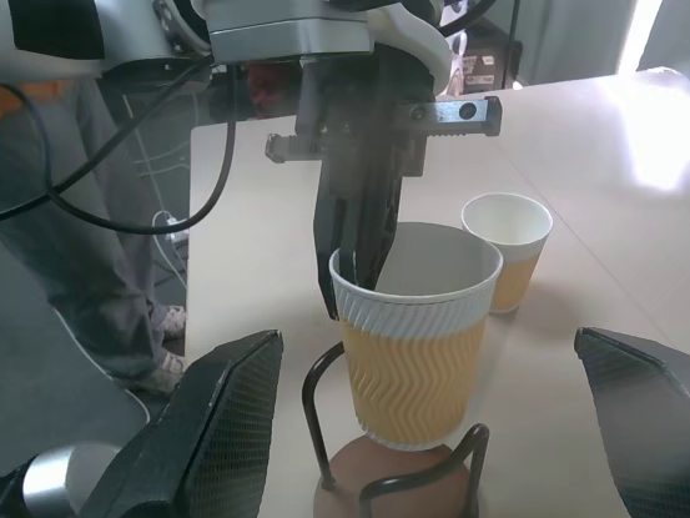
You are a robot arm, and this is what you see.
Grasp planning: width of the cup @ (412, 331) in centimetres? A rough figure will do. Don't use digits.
six centimetres
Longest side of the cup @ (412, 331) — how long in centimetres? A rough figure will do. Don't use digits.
ten centimetres
